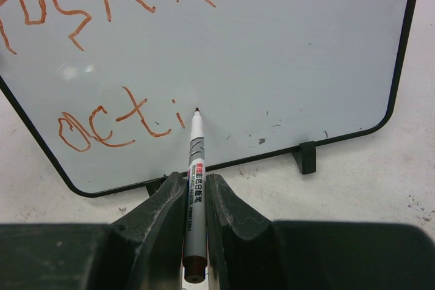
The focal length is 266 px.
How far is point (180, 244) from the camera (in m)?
0.104
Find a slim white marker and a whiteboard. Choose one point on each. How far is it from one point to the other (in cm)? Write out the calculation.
Slim white marker: at (196, 137), depth ≈ 18.2 cm
Whiteboard: at (286, 61), depth ≈ 19.3 cm
Difference in the image plane ≈ 8.7 cm
Depth difference = 19.3 - 18.2 = 1.1 cm
Straight-line distance = √(difference in the image plane² + depth difference²) = √(8.7² + 1.1²) = 8.8 cm
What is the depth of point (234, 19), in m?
0.175
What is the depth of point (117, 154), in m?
0.232
